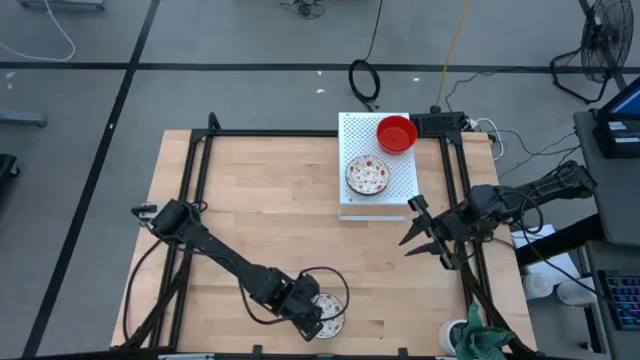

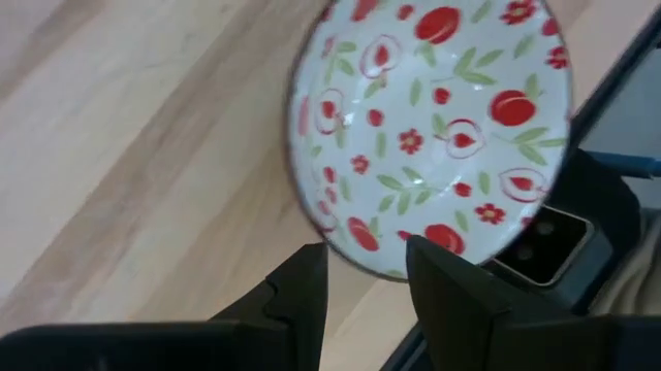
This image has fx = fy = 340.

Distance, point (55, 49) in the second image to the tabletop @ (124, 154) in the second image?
45 millimeters
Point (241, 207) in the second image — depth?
164 millimeters
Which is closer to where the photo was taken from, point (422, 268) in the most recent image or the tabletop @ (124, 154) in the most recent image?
Point (422, 268) in the most recent image
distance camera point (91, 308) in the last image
150 millimeters
